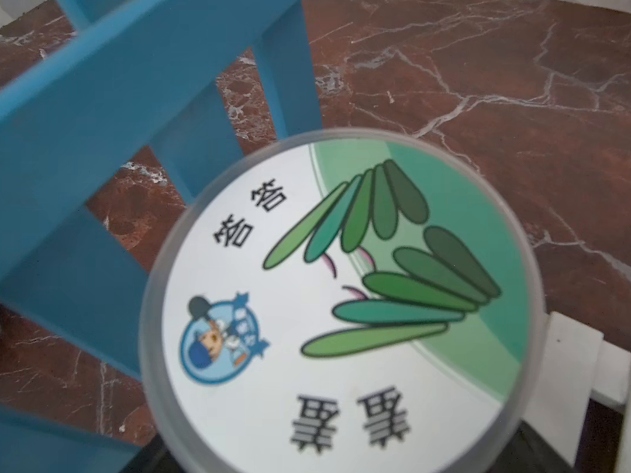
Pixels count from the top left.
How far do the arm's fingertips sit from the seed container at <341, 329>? About 0.035m straight-line.
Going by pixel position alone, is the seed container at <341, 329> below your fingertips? No.
